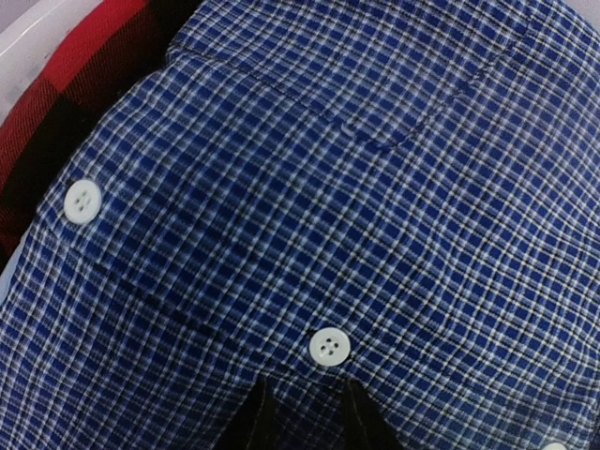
the white button at (330, 342) camera depth: 95 millimetres
the dark blue checked shirt at (373, 171) camera depth: 98 millimetres
the white button at (330, 342) est. width: 13 millimetres
distance from the dark blue checked shirt at (373, 171) to the white button at (330, 342): 56 millimetres
